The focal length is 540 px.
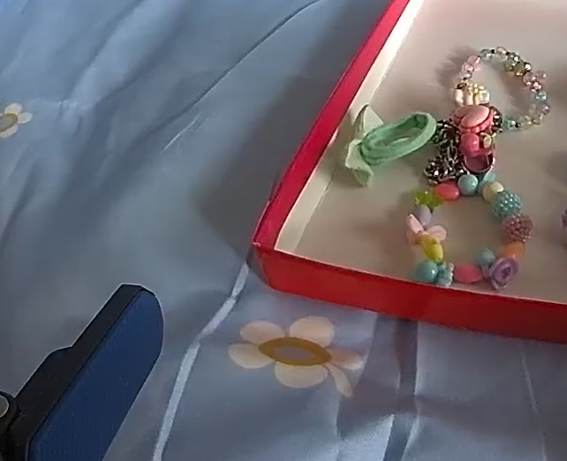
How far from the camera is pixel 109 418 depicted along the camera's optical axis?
92 millimetres

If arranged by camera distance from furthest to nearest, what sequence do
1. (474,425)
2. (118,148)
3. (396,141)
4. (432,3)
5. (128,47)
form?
(128,47) → (432,3) → (118,148) → (396,141) → (474,425)

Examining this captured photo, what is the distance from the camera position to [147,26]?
0.44 m

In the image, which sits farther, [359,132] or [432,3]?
[432,3]

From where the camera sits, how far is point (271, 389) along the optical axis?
0.18 m

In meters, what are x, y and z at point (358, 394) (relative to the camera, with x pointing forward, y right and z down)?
(0.178, 0.023, 0.056)

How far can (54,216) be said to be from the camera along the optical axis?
0.31 metres

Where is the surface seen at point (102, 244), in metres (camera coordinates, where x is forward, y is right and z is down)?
(0.248, -0.085, 0.009)

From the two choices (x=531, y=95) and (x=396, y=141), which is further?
(x=531, y=95)

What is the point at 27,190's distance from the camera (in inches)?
13.09

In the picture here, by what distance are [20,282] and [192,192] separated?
0.11m

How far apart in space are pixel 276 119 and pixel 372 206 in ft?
0.26

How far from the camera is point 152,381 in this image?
195mm

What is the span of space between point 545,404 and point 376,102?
0.19 m

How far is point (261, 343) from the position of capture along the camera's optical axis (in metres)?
0.20

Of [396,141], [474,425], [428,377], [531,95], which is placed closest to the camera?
[474,425]

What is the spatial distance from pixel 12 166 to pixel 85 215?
0.423 ft

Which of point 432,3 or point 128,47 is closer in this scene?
point 432,3

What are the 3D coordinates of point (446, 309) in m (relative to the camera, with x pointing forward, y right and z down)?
(0.186, 0.056, 0.029)

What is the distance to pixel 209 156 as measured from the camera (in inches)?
10.84

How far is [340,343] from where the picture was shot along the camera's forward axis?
0.676 ft

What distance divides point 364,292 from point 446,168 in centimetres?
8.2

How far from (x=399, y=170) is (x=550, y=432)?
14.4cm
